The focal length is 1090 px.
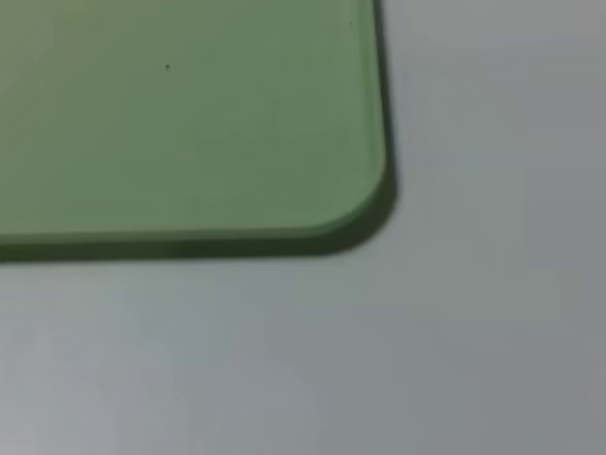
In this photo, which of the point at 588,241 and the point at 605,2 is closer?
the point at 588,241

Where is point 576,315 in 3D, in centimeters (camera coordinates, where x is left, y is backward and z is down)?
(-9.6, -38.8, 3.1)

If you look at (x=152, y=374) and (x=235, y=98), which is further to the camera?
(x=235, y=98)

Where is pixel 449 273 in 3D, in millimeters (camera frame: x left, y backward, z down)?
(-53, -396, 17)

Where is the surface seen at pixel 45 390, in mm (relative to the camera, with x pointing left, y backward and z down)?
(87, -371, 55)

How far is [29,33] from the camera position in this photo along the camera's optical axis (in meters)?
0.451

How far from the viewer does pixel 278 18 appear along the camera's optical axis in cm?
45.6

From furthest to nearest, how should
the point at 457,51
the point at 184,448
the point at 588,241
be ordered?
the point at 457,51
the point at 588,241
the point at 184,448

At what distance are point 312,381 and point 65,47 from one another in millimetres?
176

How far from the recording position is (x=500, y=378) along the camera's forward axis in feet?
1.229

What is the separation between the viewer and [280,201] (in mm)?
408

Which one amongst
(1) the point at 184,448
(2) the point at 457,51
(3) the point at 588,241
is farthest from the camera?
(2) the point at 457,51

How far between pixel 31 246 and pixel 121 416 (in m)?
0.076

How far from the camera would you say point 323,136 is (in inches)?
16.68

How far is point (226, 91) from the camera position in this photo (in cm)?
43.5

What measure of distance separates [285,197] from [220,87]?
2.31 inches

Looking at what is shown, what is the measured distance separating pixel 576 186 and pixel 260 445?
0.156 meters

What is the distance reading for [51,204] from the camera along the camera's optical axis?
1.336 ft

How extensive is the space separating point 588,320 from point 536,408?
0.131ft

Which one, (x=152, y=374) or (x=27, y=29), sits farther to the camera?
(x=27, y=29)

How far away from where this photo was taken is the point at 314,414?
0.367m

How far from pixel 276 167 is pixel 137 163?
0.053 m

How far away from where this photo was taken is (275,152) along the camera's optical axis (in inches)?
16.52
